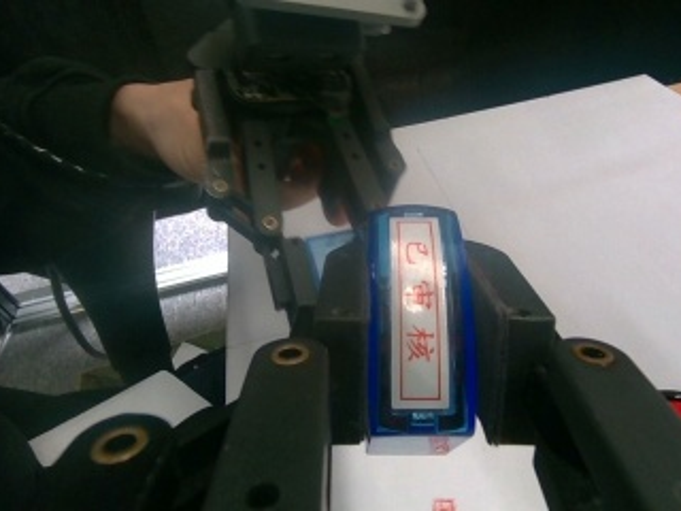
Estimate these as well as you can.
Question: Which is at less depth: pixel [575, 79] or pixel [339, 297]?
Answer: Pixel [339, 297]

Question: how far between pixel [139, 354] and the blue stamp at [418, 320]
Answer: About 19.6 in

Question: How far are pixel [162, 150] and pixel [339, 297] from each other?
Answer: About 8.0 in

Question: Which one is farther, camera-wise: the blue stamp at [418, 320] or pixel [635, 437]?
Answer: The blue stamp at [418, 320]

